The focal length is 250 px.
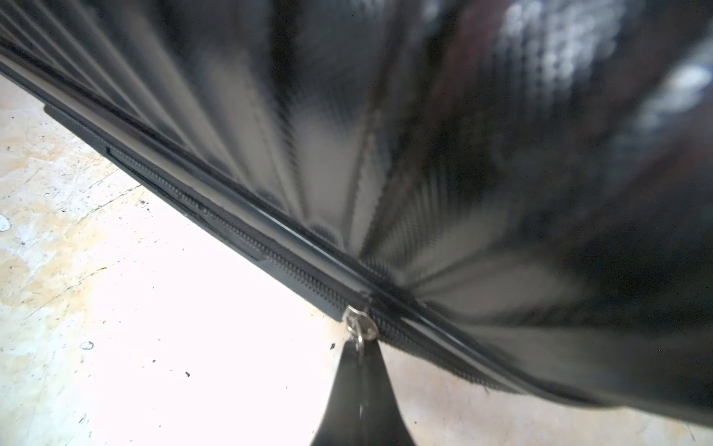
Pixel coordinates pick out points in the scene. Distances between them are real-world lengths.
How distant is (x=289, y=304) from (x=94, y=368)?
140mm

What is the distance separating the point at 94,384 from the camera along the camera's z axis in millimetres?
176

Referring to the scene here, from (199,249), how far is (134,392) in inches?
3.96

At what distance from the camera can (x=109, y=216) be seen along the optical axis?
8.57 inches

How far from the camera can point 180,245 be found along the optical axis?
0.215 m

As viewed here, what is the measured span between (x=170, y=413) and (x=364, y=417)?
18.7cm

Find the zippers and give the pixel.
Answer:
[247, 239]

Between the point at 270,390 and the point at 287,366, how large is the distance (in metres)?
0.018

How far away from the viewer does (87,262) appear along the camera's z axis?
0.666 ft

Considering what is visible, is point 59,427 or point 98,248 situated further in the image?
point 98,248

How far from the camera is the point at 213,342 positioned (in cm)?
19.2

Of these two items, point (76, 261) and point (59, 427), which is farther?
point (76, 261)

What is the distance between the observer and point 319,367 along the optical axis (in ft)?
0.634

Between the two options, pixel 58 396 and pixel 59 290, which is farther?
pixel 59 290

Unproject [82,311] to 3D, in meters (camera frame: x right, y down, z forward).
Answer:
(-0.209, 0.065, 0.191)

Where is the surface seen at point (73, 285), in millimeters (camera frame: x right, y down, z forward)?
(-221, 48, 196)

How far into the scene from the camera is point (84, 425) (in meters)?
0.168

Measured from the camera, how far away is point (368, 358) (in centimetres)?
8.5
